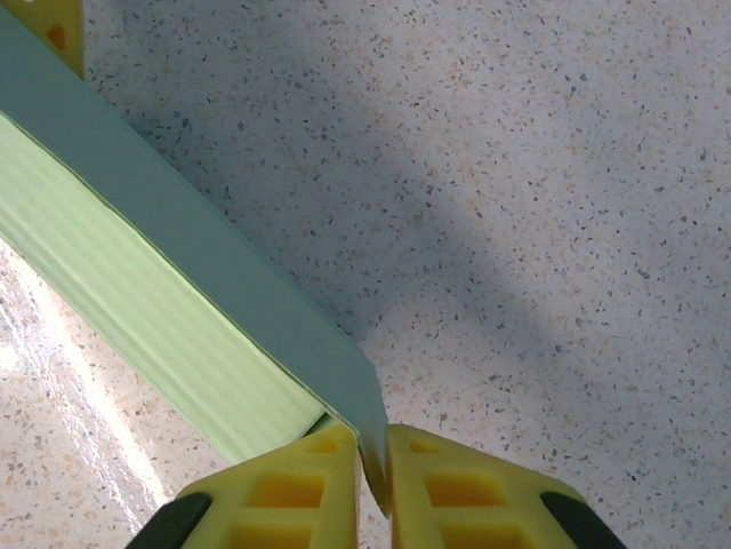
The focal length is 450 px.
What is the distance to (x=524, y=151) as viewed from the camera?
23.1 centimetres

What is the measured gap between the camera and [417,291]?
0.722ft

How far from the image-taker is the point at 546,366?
22.3 cm

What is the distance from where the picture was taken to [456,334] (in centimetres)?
22.0

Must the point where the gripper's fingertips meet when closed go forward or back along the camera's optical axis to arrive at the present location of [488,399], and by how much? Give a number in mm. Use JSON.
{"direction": "forward", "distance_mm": 126}

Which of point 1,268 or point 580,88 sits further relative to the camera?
point 580,88

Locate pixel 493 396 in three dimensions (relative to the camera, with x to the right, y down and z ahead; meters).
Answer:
(0.062, 0.058, 0.219)

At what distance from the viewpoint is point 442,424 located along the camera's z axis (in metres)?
0.216

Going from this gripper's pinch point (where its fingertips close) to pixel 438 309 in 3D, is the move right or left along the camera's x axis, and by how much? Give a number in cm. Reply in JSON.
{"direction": "right", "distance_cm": 3.3}

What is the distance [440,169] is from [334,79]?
7.0cm

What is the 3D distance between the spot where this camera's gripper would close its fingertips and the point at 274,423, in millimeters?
28

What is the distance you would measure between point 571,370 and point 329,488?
19.2cm

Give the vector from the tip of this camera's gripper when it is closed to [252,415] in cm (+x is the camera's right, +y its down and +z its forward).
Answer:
(-2.9, -0.2, 1.4)

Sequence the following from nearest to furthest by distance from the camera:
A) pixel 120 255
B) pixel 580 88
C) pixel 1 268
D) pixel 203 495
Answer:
pixel 203 495 < pixel 120 255 < pixel 1 268 < pixel 580 88

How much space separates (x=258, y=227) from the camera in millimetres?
216

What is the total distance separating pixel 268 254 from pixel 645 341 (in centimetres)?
19.6

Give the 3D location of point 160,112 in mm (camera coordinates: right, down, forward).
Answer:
(-101, -81, 216)

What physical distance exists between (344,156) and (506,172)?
3.28 inches

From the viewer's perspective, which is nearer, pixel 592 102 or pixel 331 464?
pixel 331 464

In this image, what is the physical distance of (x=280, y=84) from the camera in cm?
22.2

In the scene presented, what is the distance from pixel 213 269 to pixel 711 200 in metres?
0.264

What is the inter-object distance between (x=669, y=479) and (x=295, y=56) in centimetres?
28.6

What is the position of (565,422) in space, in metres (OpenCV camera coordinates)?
(0.099, 0.071, 0.222)

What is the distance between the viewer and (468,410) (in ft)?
0.714

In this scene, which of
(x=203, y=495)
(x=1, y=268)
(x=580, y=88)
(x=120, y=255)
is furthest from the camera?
(x=580, y=88)

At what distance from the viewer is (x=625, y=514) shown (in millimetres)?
221

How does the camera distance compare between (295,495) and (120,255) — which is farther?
(120,255)
